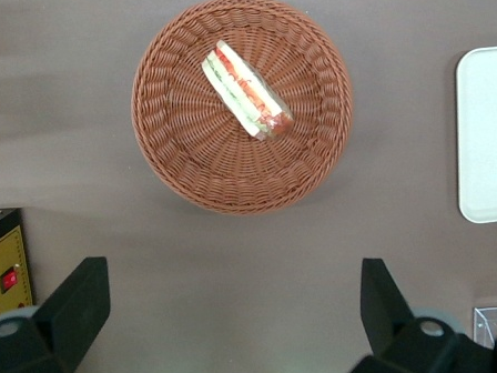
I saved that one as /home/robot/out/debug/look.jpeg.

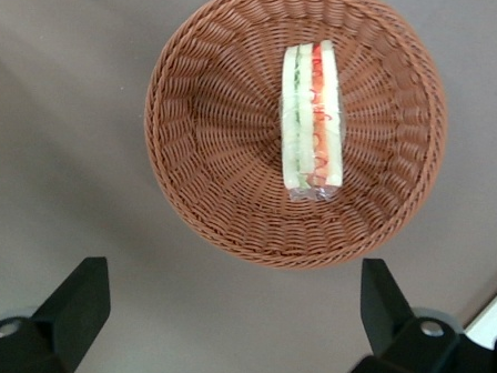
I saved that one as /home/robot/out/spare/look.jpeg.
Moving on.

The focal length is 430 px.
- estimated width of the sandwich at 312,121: 5.2cm
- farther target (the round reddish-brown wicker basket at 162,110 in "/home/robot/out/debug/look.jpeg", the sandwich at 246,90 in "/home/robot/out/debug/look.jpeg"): The round reddish-brown wicker basket
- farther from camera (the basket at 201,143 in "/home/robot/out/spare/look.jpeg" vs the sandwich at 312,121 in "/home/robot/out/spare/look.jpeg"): The basket
